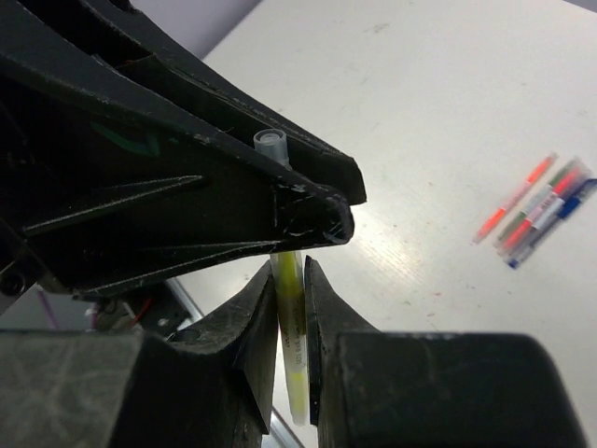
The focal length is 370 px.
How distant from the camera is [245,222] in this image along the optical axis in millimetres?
92

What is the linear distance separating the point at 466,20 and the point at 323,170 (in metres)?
0.607

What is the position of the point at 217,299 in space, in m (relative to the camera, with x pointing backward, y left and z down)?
(-0.538, 0.130, 0.113)

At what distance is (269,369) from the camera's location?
78mm

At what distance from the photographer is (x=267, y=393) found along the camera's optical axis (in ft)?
0.251

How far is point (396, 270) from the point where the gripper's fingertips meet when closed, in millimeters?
354

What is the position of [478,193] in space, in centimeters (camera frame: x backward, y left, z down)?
(-47.8, -22.6, -3.7)

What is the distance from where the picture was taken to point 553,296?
418 mm

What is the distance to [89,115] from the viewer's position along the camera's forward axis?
0.266 ft

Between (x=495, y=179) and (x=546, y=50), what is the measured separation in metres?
0.211

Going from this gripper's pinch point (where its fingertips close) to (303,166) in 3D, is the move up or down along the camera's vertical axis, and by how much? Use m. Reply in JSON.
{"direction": "up", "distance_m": 0.033}

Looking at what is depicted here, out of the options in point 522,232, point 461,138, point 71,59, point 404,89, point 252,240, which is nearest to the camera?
point 71,59

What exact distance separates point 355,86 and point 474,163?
222mm

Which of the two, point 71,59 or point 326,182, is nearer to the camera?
point 71,59

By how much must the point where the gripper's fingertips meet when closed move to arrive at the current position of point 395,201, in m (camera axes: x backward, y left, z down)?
(-0.357, -0.130, -0.047)

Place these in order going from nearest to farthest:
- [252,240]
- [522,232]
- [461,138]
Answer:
[252,240], [522,232], [461,138]

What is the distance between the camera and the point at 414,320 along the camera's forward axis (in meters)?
0.453

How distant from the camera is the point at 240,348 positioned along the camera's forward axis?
6.4 centimetres

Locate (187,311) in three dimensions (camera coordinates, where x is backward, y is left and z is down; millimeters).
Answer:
(-538, 174, 131)

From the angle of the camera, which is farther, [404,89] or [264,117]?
[404,89]

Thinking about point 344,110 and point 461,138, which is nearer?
point 461,138

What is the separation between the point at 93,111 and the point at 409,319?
0.442 meters

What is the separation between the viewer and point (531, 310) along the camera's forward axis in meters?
0.420

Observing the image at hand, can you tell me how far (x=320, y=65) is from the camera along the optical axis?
61.7 cm

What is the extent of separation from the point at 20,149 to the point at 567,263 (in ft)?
1.667

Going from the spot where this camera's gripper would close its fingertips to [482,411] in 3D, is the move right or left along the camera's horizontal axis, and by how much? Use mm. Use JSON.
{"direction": "right", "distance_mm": 20}

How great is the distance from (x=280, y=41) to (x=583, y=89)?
477mm
